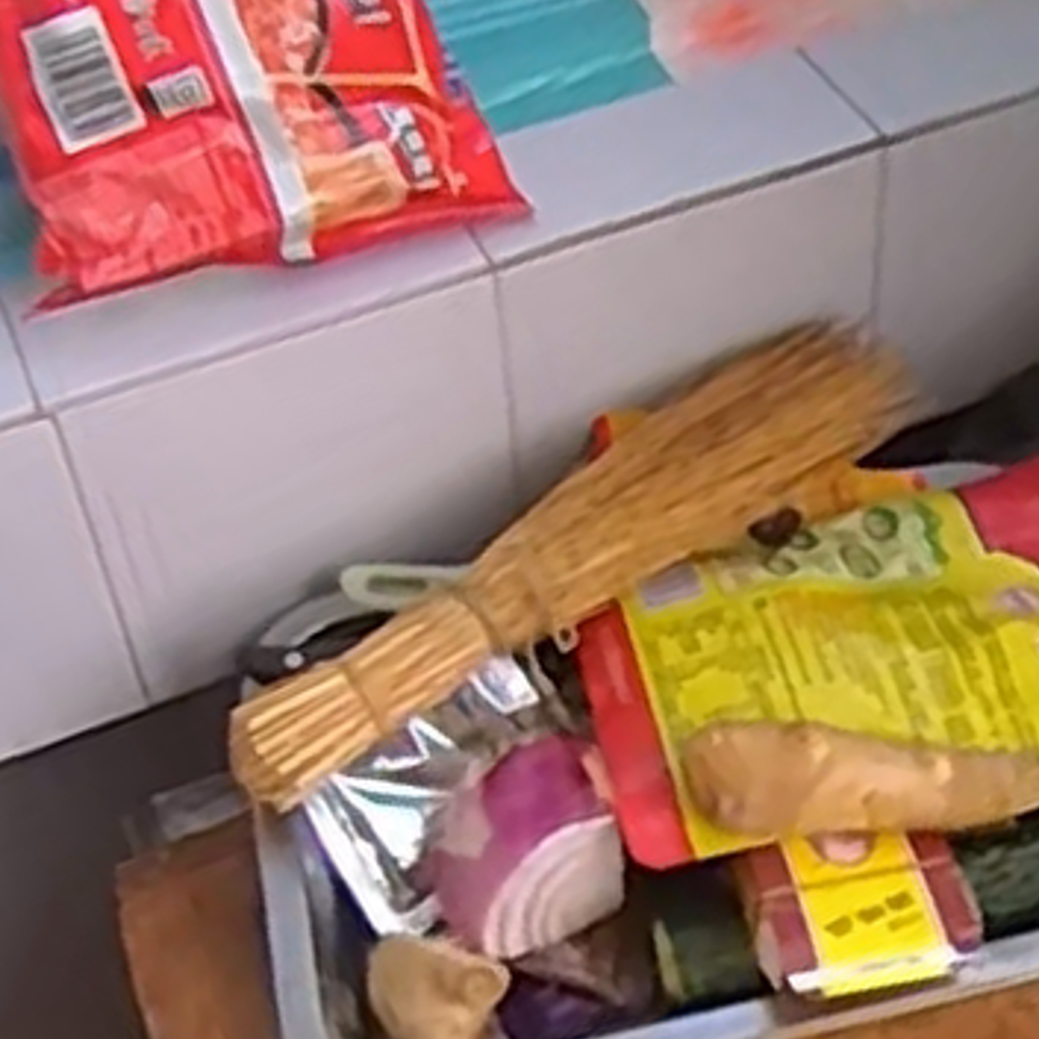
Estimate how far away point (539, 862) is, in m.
0.589
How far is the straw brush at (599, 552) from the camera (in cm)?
66.0
